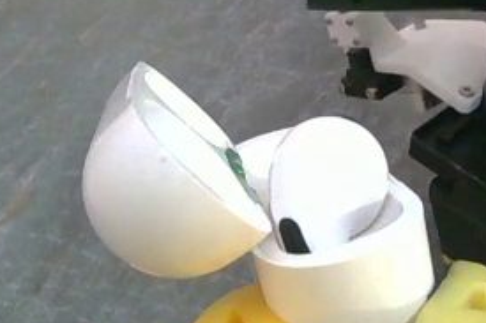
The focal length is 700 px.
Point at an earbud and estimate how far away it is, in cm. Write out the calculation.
Pixel: (329, 175)
Edges: (269, 185), (387, 185)
Apparent span = 387 − 269 = 118 px
Physical span ≈ 1.4 cm
Depth = focal length × physical span / apparent span = 700 × 1.4 / 118 = 8.3 cm
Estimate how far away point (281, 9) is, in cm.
52.2
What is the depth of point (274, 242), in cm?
8.1
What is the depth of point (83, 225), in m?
0.387
